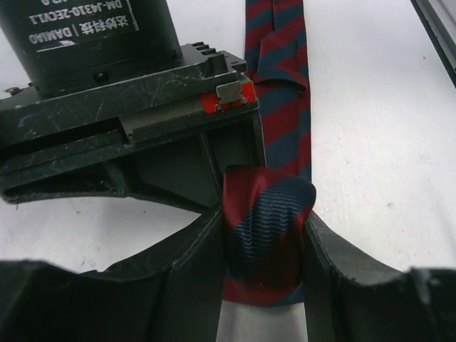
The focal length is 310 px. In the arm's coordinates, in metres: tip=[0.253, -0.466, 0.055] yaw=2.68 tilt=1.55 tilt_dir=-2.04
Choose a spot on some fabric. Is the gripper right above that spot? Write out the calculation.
Fabric: at (268, 199)
Spot straight below the gripper: (263, 209)
Gap right in the picture ≈ 0.001 m
Gap up in the picture ≈ -0.012 m, ignoring height (the point only appears above the landing spot because of the viewpoint)
Picture right, in the arm's axes = (cos(yaw), sin(yaw)) = (cos(2.68), sin(2.68)) = (-0.895, 0.445)
Picture up, in the arm's axes = (-sin(yaw), cos(yaw)) = (-0.445, -0.895)
Move = gap right * picture right + gap up * picture up = 0.001 * (-0.895, 0.445) + (-0.012) * (-0.445, -0.895) = (0.004, 0.011) m
New position = tip + move = (0.253, -0.466) + (0.004, 0.011) = (0.257, -0.455) m
Length of the move = sqrt(0.004^2 + 0.011^2) = 0.012 m
Lined up (within 0.02 m)? 0.012 < 0.02, so yes
